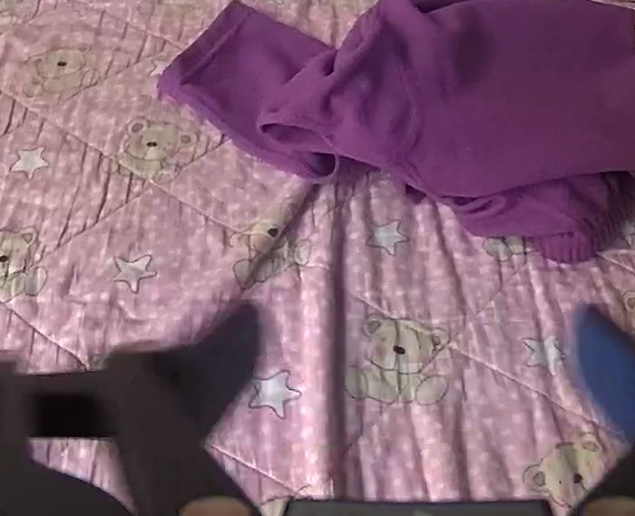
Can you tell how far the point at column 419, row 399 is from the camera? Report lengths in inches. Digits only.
14.0
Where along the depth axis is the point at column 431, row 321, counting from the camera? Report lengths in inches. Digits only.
15.2
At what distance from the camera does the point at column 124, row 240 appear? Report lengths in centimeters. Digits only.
39.6
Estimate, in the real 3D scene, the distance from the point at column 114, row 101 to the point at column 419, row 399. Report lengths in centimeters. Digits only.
29.3
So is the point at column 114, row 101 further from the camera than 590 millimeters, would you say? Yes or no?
No.
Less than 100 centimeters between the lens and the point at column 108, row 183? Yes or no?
Yes.
